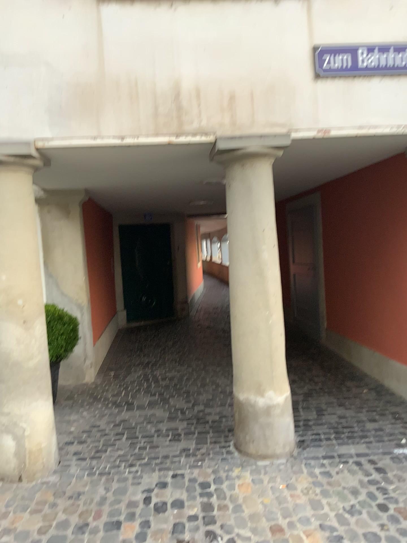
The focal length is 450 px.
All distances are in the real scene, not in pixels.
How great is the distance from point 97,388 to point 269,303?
2435 millimetres

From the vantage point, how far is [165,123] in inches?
119

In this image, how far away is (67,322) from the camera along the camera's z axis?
14.8ft

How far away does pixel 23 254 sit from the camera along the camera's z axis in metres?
3.04

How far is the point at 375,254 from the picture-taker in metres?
4.52

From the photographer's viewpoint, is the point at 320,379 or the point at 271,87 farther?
the point at 320,379

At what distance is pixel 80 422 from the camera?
3.90 m

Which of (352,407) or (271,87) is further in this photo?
(352,407)

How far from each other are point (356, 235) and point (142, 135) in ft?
9.05

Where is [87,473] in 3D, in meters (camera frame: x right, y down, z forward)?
(-0.80, 1.37, 3.06)

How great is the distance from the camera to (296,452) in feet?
10.5

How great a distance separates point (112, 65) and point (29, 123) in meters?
0.66

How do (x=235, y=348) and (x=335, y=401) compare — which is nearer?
(x=235, y=348)

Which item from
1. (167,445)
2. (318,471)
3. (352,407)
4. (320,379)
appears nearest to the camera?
(318,471)

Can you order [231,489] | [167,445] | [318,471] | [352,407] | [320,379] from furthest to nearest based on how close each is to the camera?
[320,379]
[352,407]
[167,445]
[318,471]
[231,489]

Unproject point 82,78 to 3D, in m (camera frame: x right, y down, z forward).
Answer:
(-0.80, -1.25, 2.96)

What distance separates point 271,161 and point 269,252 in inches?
25.8

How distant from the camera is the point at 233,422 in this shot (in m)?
3.56

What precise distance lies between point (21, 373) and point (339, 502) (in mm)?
2137

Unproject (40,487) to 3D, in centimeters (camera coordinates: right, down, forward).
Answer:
(-105, 140, 291)

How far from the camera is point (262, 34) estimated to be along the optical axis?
3.06m

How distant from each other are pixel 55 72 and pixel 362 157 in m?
2.78

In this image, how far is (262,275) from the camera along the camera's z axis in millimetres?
3168
